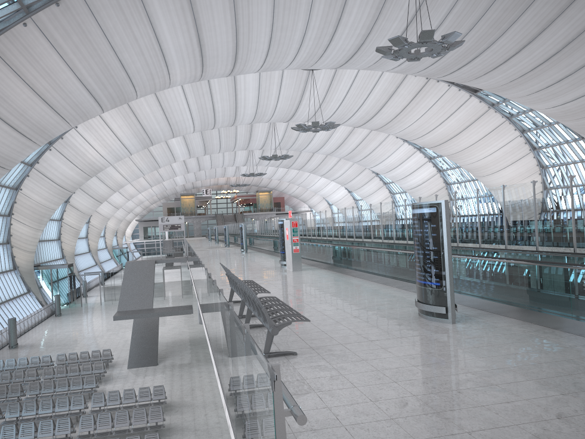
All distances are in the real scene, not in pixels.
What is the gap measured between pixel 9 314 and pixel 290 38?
2801 cm

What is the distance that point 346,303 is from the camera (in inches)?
418

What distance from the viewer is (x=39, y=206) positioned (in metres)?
44.4

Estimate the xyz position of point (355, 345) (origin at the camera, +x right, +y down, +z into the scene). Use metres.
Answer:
(0.83, 1.66, 6.97)

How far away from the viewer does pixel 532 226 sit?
1009 cm

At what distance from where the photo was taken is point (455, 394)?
191 inches

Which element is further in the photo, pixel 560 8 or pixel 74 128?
pixel 74 128

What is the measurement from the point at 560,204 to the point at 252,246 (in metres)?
29.8

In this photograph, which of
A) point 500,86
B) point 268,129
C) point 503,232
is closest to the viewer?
point 503,232

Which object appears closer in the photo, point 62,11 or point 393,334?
point 393,334

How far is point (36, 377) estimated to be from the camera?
24.0 meters

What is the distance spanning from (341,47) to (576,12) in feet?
42.9

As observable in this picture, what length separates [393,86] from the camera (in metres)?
46.3

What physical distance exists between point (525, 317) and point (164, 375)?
19913 mm

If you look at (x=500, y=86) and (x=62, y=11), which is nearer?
(x=62, y=11)

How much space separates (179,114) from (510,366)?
42468 millimetres

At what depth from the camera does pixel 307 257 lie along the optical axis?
71.2ft

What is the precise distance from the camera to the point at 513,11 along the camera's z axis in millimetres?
29248

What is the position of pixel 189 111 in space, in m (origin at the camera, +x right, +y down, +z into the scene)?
(-8.73, -9.21, 45.06)

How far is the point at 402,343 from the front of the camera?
6952mm

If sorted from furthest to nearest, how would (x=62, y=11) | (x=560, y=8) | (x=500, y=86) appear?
(x=500, y=86) > (x=560, y=8) > (x=62, y=11)

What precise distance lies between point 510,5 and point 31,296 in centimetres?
4237

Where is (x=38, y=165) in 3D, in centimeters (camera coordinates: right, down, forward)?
(-2002, -425, 4172)
